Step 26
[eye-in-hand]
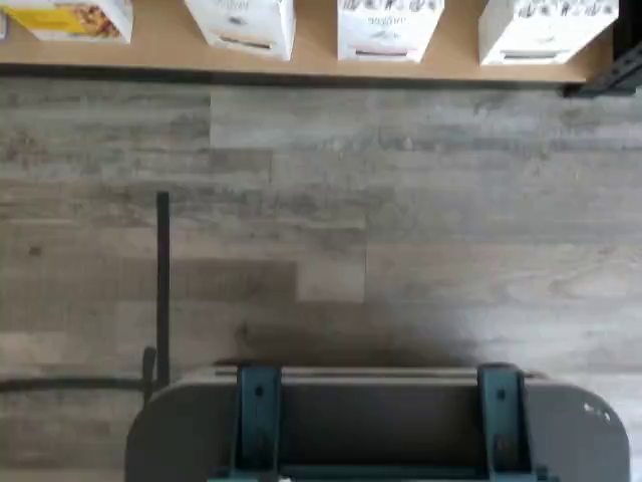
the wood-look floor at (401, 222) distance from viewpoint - 0.941 metres
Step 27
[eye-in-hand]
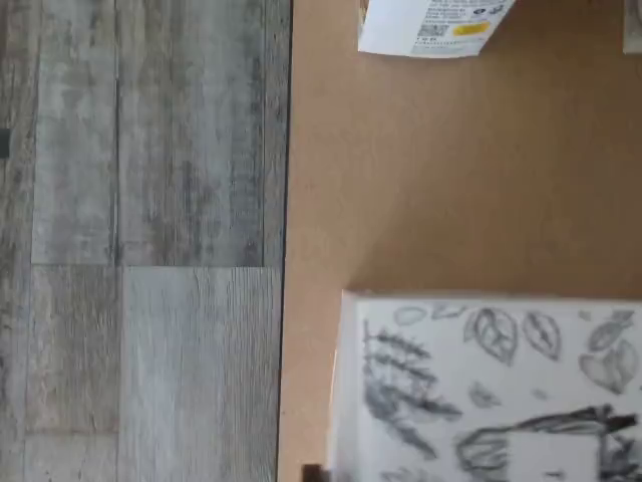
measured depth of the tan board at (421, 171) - 0.287 metres
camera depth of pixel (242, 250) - 0.359 metres
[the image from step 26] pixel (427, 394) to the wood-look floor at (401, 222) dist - 0.377 metres
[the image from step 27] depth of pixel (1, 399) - 0.350 metres
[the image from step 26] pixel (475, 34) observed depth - 0.878 metres
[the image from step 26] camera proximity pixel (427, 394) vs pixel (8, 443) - Pixel (427, 394)
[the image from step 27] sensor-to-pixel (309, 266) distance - 0.285 metres
